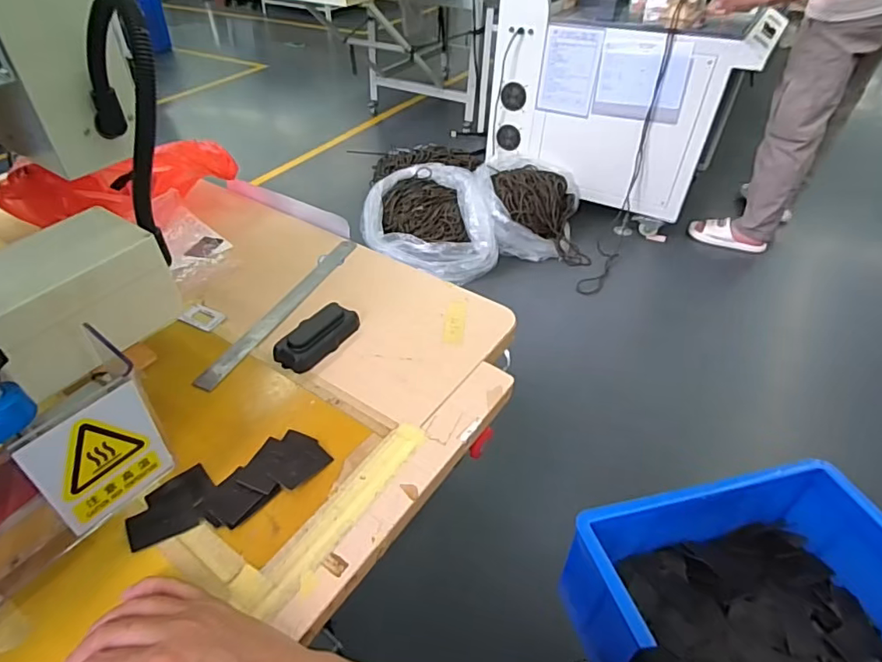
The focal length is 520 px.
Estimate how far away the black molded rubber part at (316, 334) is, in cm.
61.2
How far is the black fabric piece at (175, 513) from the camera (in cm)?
46.1
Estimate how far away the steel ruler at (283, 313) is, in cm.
67.8
